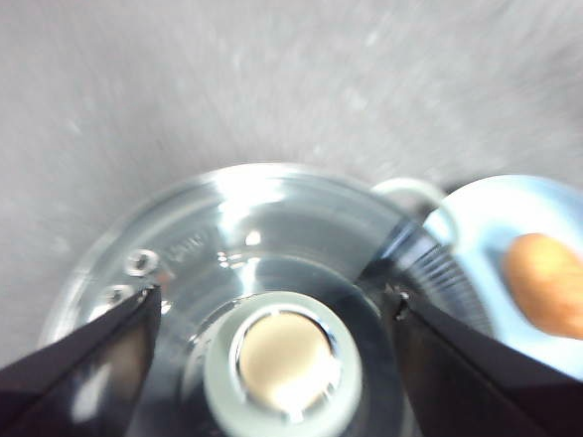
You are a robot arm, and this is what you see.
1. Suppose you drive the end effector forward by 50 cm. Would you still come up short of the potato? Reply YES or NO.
NO
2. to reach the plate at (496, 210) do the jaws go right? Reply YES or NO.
YES
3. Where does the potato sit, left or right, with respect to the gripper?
right
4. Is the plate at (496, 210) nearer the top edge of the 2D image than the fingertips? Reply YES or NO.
YES
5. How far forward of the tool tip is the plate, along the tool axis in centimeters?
around 28.3 cm
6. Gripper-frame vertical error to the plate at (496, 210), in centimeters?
down by 8.1 cm
